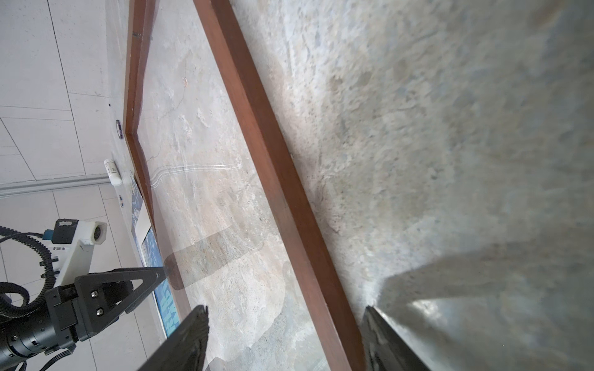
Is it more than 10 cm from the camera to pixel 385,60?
No
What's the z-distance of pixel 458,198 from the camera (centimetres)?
7.0 cm
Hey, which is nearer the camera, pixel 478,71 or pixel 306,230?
Pixel 478,71
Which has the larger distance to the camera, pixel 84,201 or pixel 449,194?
Pixel 84,201
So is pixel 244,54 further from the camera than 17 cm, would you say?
No
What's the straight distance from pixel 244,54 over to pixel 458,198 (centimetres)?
12.9 cm
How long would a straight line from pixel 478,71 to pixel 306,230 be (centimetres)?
8.6 cm
